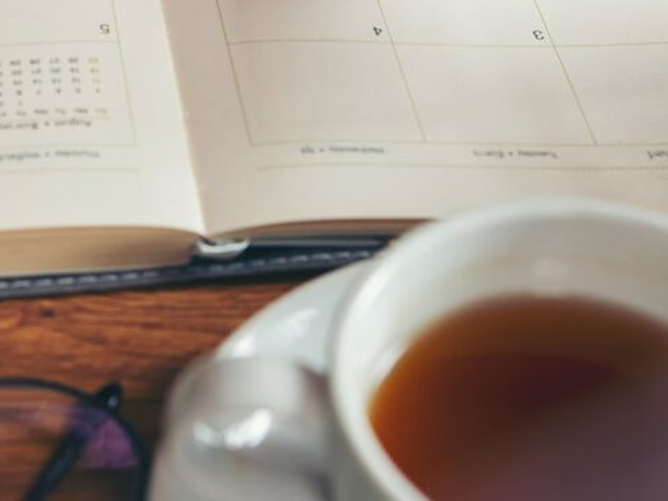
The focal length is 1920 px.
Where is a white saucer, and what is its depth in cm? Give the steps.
Pixel: (297, 321)
Edge pixels: (215, 358), (370, 263)
Apparent span = √((370 − 215)² + (358 − 263)²) = 182 px
True span ≈ 3.9 cm
Distance = focal length × true span ÷ apparent span = 1920 × 3.9 ÷ 182 = 41.1 cm
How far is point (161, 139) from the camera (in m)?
0.470
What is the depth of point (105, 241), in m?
0.453
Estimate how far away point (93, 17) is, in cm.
49.2
